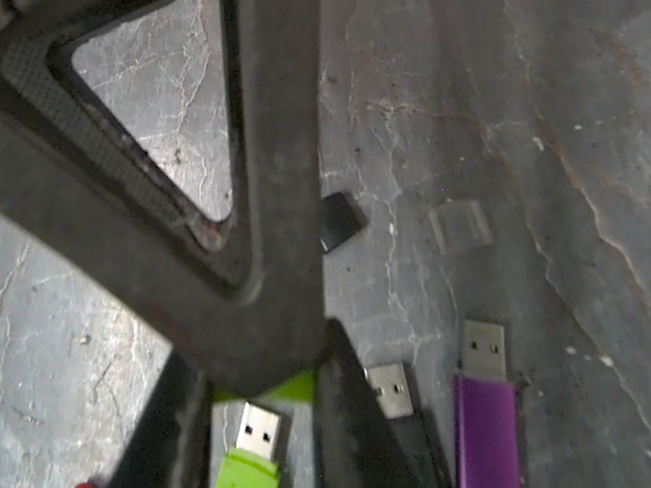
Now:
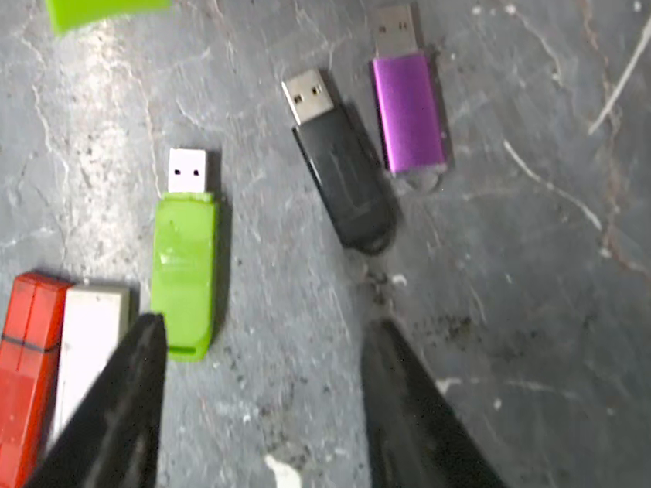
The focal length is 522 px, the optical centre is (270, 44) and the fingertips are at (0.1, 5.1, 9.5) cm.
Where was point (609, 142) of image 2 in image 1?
out of view
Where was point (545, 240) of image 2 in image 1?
out of view
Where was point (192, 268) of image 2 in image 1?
out of view
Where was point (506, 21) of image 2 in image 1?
[601, 372]
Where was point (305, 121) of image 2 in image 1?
[382, 418]
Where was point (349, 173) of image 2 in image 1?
out of view
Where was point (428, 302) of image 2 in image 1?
out of view
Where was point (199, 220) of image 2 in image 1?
out of view
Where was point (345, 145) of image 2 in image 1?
[419, 462]
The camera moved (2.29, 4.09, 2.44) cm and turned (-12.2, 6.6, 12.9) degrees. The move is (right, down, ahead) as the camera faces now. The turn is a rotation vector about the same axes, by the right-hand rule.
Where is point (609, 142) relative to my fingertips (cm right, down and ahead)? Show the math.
Same point in image 1: out of view, so can't triangulate
Depth: about 15.2 cm
Right of the camera: about 10.0 cm
Down from the camera: about 2.7 cm
From the fingertips = (right, down, depth) - fingertips = (10.0, 2.7, 15.2) - (0.1, 5.1, 9.5) = (9.9, -2.4, 5.7) cm
Would the fingertips close on that exact spot? no
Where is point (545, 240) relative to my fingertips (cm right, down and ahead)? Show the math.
Same point in image 1: out of view, so can't triangulate
Depth: about 15.1 cm
Right of the camera: about 8.0 cm
Down from the camera: about 5.3 cm
From the fingertips = (right, down, depth) - fingertips = (8.0, 5.3, 15.1) - (0.1, 5.1, 9.5) = (7.9, 0.2, 5.6) cm
Would the fingertips close on that exact spot? no
